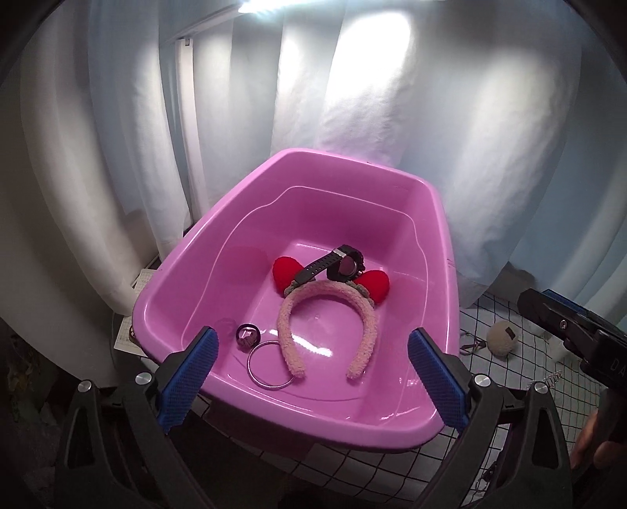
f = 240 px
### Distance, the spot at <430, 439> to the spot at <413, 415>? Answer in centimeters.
2.9 cm

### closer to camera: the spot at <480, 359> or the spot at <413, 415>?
the spot at <413, 415>

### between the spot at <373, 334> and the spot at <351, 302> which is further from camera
the spot at <351, 302>

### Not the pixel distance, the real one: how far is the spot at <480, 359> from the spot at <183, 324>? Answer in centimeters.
44.8 cm

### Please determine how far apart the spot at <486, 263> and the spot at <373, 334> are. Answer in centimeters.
22.5 cm

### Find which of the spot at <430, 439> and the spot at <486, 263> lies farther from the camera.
the spot at <486, 263>

